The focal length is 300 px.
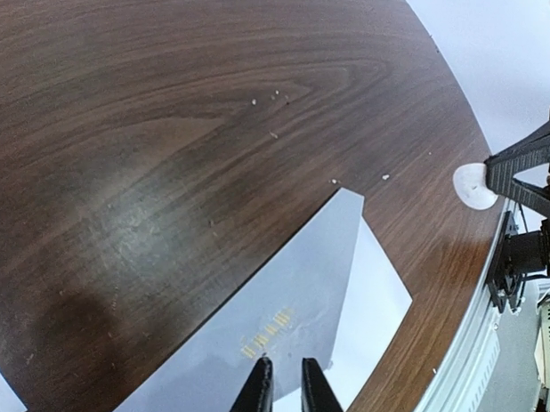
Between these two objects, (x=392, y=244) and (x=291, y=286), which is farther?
(x=392, y=244)

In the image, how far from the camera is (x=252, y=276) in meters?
0.15

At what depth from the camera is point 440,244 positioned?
10.35 inches

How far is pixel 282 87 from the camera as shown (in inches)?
7.80

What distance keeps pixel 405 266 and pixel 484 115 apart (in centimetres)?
41.4

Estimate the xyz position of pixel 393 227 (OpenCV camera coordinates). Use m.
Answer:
(0.095, 0.017, 0.226)

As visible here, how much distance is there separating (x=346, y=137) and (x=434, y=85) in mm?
248

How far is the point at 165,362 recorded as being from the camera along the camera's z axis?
0.12 m

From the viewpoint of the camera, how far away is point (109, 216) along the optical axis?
0.405 feet

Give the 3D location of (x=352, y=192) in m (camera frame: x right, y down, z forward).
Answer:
(0.056, -0.010, 0.209)

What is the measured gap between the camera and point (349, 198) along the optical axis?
205 mm

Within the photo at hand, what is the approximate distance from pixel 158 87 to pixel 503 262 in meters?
0.45

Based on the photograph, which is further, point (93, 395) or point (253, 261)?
point (253, 261)

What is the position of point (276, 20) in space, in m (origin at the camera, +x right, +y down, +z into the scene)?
(0.000, -0.152, 0.215)

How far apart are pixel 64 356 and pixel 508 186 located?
0.23 meters

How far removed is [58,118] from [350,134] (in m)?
0.20

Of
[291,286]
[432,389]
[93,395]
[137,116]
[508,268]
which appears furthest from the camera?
[508,268]

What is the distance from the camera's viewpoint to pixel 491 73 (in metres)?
0.40

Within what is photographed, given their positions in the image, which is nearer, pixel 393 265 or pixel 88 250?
pixel 88 250

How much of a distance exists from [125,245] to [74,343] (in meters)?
0.05

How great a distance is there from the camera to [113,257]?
12.0 centimetres

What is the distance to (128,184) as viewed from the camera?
0.13 meters

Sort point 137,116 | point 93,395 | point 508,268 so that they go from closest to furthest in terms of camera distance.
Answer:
1. point 93,395
2. point 137,116
3. point 508,268
